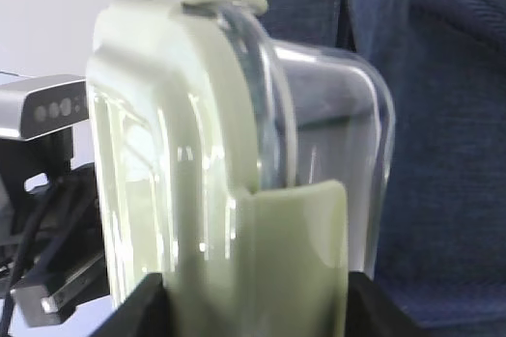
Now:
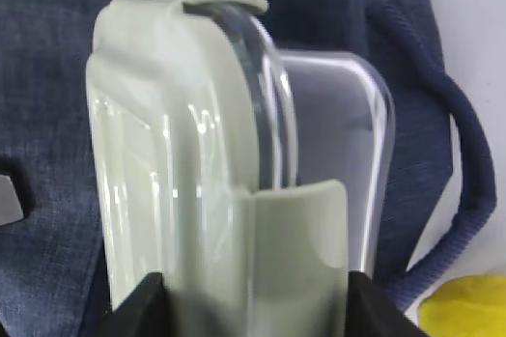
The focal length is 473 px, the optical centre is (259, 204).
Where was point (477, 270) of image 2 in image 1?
out of view
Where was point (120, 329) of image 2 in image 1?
on the gripper
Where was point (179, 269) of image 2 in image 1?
moved
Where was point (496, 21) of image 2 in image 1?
out of view
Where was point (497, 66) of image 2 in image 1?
out of view
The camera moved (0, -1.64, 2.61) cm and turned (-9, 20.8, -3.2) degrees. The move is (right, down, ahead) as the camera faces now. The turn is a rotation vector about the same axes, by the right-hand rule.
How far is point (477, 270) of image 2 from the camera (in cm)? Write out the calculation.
Match in image 1: out of view, so can't triangulate
Depth ≈ 26.2 cm
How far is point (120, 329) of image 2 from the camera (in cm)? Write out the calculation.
Match in image 1: it moves with the camera, so can't triangulate
Depth ≈ 8.8 cm
